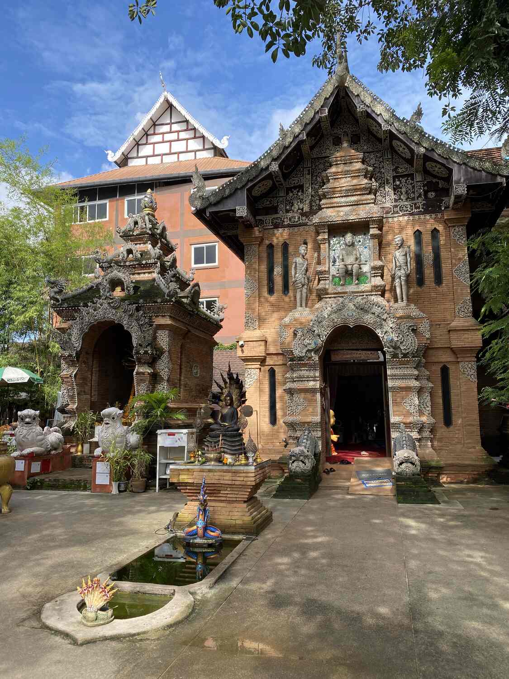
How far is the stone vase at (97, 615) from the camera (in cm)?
384.4
